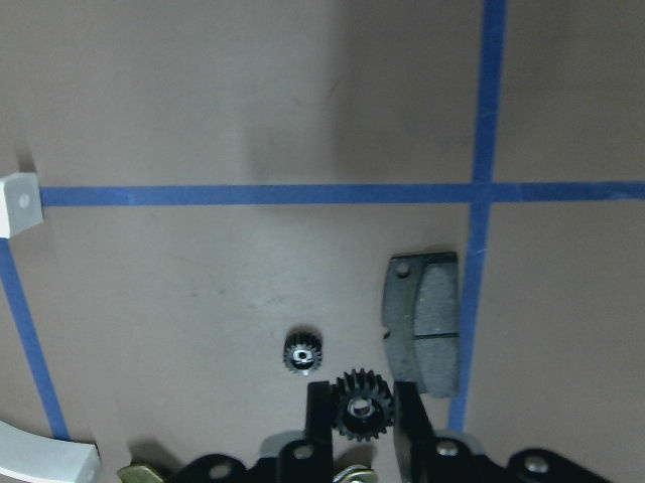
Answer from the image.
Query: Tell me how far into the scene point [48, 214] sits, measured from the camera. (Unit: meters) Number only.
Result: 0.230
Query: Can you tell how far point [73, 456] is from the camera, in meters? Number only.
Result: 0.280
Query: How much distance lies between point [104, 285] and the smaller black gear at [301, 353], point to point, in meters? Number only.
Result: 0.111
